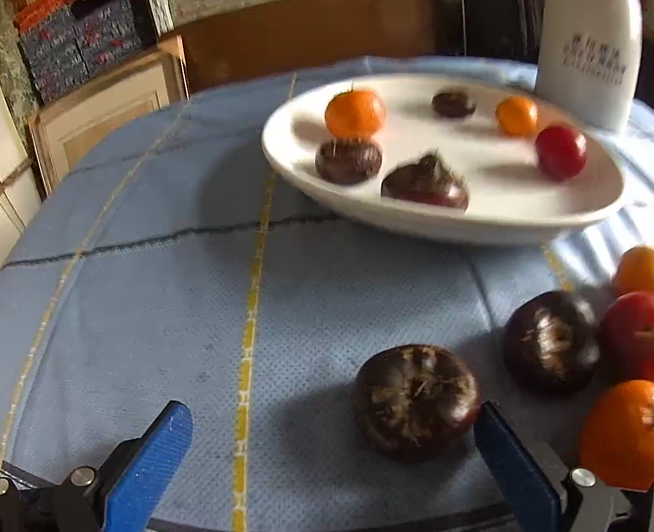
est. distance point [444, 267] to the dark brown fruit located at [418, 399] (mm): 82
distance camera to the white plate located at [448, 226] (mm): 135
line length the wooden cabinet located at [112, 103] to the white plate located at [448, 226] (mm): 1173
range point [378, 254] to point [242, 161] (mm): 158
the wooden cabinet located at [112, 103]/the dark brown fruit located at [418, 399] farther from lens: wooden cabinet
range to point [261, 235] (mm): 196
measured depth of point [242, 161] (mm): 270
